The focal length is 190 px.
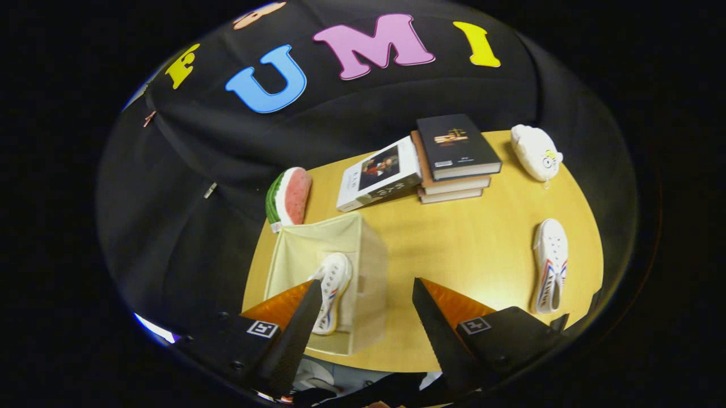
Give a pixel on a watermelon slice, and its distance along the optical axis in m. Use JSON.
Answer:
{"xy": [289, 195], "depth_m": 0.560}

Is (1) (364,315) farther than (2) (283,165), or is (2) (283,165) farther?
(2) (283,165)

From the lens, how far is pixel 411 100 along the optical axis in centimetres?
58.9

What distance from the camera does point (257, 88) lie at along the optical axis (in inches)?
18.54

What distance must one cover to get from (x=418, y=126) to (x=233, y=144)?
84.3 centimetres

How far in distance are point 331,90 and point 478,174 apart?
0.605 meters

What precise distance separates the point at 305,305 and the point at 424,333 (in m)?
0.332

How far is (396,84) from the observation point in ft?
1.744

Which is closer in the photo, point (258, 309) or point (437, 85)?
point (258, 309)

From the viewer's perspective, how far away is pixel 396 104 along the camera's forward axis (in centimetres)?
61.1

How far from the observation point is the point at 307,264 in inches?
15.50

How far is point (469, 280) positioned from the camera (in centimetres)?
32.8

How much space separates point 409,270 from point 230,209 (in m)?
1.093

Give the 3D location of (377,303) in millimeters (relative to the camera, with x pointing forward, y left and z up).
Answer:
(319, -17, -204)

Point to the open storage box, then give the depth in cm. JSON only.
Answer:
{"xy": [363, 272], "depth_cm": 28.2}

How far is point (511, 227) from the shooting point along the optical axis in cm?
34.9

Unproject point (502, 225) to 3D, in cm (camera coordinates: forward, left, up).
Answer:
(36.4, -32.1, -3.8)

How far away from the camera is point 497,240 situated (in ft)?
1.149

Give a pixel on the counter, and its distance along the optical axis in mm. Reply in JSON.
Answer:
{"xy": [454, 243], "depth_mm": 394}

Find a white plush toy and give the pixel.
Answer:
[536, 153]
